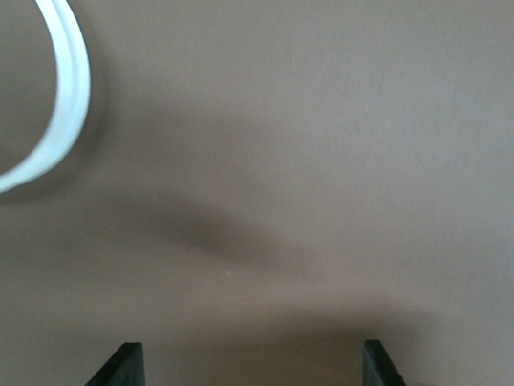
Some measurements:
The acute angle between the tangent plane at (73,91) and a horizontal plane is 40°.
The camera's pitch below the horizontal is 76°.
